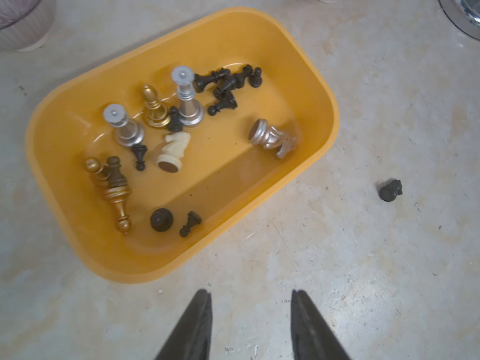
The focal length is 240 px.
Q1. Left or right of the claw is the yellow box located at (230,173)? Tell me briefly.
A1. Left, that's it.

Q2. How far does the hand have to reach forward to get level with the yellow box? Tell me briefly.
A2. Something like 157 mm.

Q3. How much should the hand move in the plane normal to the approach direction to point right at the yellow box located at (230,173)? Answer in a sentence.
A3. Shift 12 mm to the left and 36 mm down.

